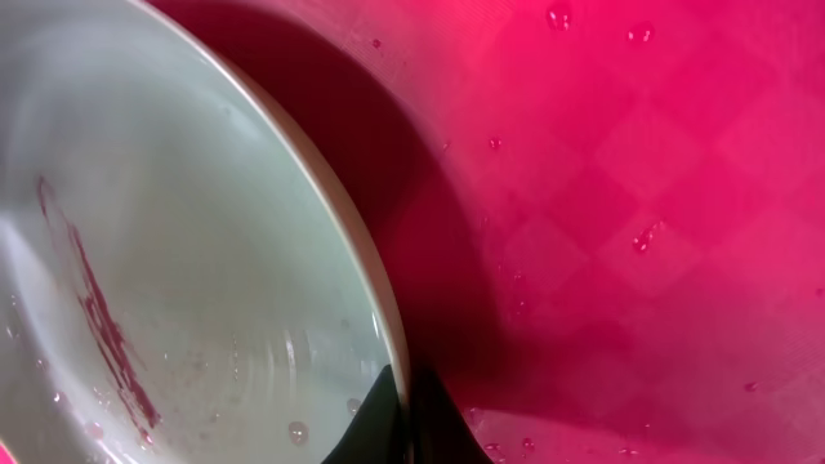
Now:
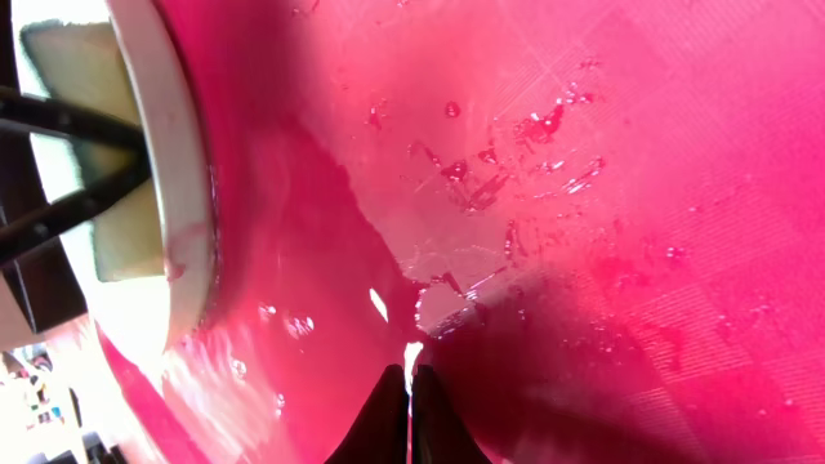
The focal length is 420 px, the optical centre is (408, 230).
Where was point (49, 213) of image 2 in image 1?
moved
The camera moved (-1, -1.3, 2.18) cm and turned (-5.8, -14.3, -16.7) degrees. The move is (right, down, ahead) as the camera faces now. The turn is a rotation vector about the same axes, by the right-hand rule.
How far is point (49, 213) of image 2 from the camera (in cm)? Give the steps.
Same point in image 1: it moved, so can't triangulate
Estimated depth ≈ 11.9 cm
